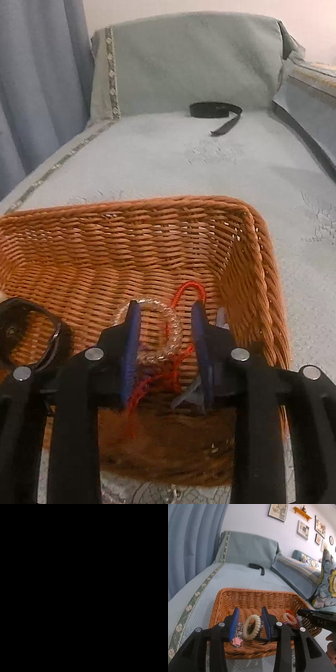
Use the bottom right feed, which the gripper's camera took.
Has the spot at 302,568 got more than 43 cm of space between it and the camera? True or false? true
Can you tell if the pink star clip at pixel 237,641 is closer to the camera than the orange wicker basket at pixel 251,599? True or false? true
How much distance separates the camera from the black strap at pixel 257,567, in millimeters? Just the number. 918
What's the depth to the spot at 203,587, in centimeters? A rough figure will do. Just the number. 33
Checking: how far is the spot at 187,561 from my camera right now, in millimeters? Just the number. 409
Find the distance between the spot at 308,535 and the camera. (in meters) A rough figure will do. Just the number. 1.03
